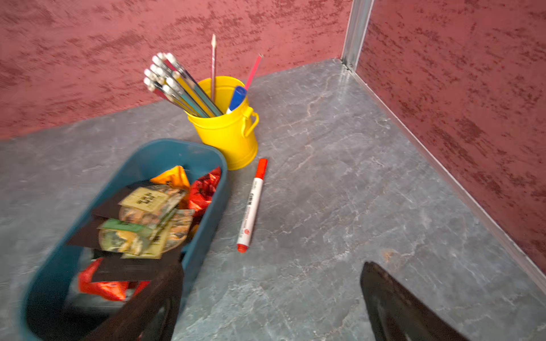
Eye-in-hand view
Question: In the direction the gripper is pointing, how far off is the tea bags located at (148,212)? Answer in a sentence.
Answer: The tea bags located at (148,212) lie ahead of the gripper tips, along the gripper axis, by 13.1 centimeters.

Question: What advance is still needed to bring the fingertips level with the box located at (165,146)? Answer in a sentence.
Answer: To be level with the box located at (165,146), the gripper must still advance 23.0 centimeters.

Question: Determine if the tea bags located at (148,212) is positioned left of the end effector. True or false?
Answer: true

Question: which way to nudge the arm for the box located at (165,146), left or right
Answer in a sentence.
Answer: Relative to the gripper, the box located at (165,146) is on the left.

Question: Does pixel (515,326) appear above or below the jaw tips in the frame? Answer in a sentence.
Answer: In the frame, pixel (515,326) is below the jaw tips.

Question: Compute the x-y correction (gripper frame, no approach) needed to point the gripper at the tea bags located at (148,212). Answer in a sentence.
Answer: The gripper should go 15.7 centimeters to the left and 7.0 centimeters down.

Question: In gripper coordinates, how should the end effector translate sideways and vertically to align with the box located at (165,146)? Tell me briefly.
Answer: Go 17.2 centimeters to the left and 2.4 centimeters down.

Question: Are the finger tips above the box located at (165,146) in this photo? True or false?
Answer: False.

